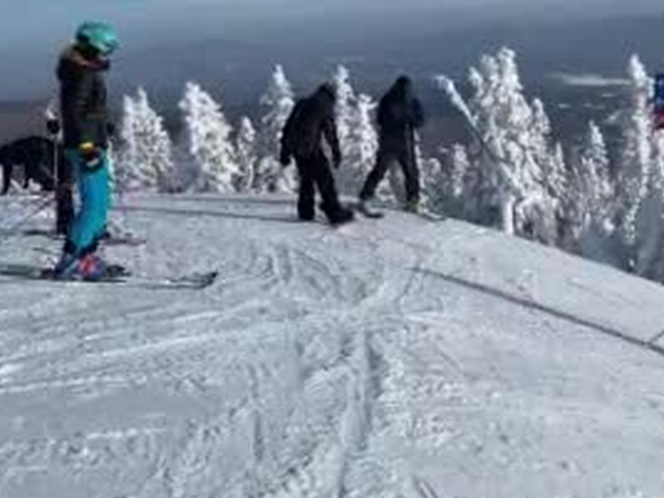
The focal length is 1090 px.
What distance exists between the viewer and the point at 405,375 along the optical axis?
842 cm

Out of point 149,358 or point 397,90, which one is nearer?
point 149,358

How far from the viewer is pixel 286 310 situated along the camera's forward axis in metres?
10.3

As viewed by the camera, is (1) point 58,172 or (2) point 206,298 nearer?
(2) point 206,298

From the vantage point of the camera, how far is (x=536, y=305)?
12.1 meters

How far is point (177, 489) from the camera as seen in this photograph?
20.0 feet

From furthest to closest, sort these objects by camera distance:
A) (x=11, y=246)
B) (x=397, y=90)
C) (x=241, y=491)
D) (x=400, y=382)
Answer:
(x=397, y=90)
(x=11, y=246)
(x=400, y=382)
(x=241, y=491)

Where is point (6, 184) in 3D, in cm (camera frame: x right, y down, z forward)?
(-636, -127, 2162)

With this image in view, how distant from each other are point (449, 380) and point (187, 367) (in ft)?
6.53

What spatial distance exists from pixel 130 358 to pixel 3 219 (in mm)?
7931

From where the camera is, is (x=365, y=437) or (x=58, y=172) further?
(x=58, y=172)

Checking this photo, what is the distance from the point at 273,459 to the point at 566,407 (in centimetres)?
260

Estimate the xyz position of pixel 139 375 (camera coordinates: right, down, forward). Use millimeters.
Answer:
(-1392, 914, 8072)

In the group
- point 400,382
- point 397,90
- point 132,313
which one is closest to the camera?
point 400,382

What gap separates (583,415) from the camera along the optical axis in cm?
804

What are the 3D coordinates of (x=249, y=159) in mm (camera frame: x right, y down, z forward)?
(-4236, -4580, 55908)

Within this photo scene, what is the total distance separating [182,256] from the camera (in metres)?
12.9

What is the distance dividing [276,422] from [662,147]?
41939 mm

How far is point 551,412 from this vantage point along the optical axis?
7.95m

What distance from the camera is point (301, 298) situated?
10886mm

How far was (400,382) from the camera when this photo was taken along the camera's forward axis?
8.23 meters

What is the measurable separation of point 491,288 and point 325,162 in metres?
3.21

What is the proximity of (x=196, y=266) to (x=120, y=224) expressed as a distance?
11.9 ft
